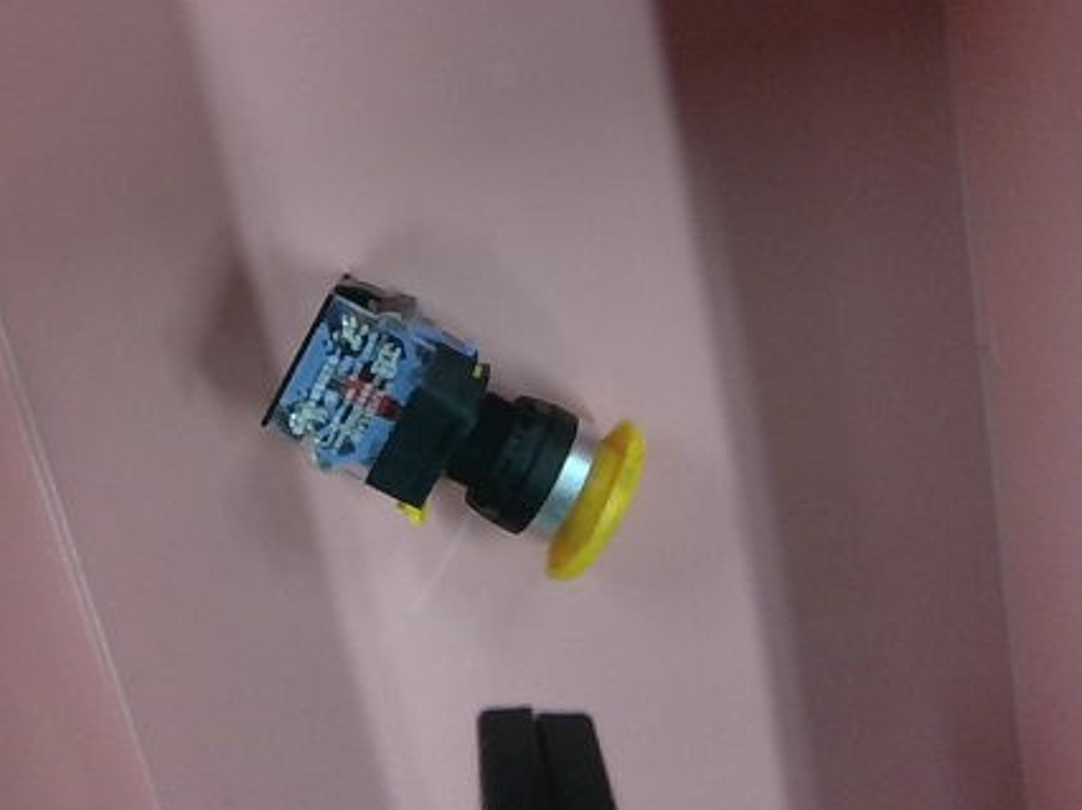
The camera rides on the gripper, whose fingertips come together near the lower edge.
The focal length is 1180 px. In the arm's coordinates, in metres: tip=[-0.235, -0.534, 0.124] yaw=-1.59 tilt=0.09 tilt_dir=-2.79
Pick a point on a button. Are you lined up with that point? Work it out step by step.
Button: at (455, 438)
Going straight down, the gripper lands at: (483, 509)
Offset right in the image ≈ -0.007 m
Offset up in the image ≈ 0.026 m
Image right, in the arm's axes = (cos(yaw), sin(yaw)) = (cos(-1.59), sin(-1.59)) = (-0.019, -1.000)
Image up, in the arm's axes = (-sin(yaw), cos(yaw)) = (1.000, -0.019)
Move = offset right × image right + offset up × image up = -0.007 × (-0.019, -1.000) + 0.026 × (1.000, -0.019) = (0.026, 0.007) m
Target = tip + move = (-0.235, -0.534) + (0.026, 0.007) = (-0.209, -0.527) m
Length of the move = √(0.026² + 0.007²) = 0.027 m
Lined up (within 0.02 m)? 0.027 ≥ 0.02, so no
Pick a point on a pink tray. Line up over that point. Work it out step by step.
Pink tray: at (13, 257)
Going straight down, the gripper lands at: (483, 509)
Offset right in the image ≈ -0.104 m
Offset up in the image ≈ 0.063 m
Image right, in the arm's axes = (cos(yaw), sin(yaw)) = (cos(-1.59), sin(-1.59)) = (-0.019, -1.000)
Image up, in the arm's axes = (-sin(yaw), cos(yaw)) = (1.000, -0.019)
Move = offset right × image right + offset up × image up = -0.104 × (-0.019, -1.000) + 0.063 × (1.000, -0.019) = (0.065, 0.103) m
Target = tip + move = (-0.235, -0.534) + (0.065, 0.103) = (-0.170, -0.431) m
Length of the move = √(0.065² + 0.103²) = 0.122 m
Lined up before moving (within 0.02 m)? 0.122 ≥ 0.02, so no
